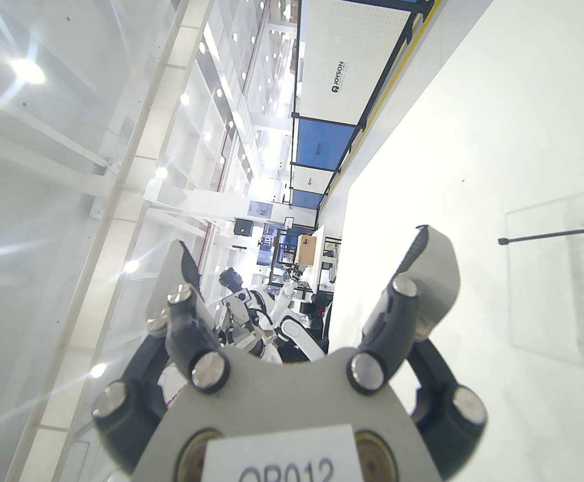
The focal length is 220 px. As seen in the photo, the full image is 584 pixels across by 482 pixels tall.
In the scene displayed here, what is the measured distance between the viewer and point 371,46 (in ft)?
6.643

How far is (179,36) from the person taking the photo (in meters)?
3.990

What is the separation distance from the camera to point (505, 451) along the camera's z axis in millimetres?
159

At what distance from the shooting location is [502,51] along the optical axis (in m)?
0.228

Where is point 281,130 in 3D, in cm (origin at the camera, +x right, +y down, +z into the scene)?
(-38.4, -270.8, 554.8)

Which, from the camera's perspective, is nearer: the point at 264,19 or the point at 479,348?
the point at 479,348

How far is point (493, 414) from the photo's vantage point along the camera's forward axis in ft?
0.569

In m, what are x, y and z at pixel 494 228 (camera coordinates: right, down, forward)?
(0.196, -0.002, 0.204)

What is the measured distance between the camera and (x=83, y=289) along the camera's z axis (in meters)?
3.118

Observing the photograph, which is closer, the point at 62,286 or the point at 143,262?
the point at 62,286

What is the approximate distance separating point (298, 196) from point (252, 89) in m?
3.314

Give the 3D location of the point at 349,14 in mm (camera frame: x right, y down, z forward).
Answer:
(467, -1917, 1825)

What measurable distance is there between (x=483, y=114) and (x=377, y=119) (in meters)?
2.646

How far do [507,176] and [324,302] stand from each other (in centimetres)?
257.8

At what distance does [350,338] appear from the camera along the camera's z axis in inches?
21.06

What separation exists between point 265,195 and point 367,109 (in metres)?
3.580

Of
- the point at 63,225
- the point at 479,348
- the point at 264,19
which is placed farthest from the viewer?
the point at 264,19

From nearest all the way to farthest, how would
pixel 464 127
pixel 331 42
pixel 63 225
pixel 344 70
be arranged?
pixel 464 127, pixel 331 42, pixel 344 70, pixel 63 225

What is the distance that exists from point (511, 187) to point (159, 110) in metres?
5.081

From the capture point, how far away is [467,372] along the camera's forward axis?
20.4cm

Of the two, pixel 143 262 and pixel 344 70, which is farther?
pixel 143 262

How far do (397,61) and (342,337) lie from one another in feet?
9.009

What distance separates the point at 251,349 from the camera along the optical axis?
409 millimetres
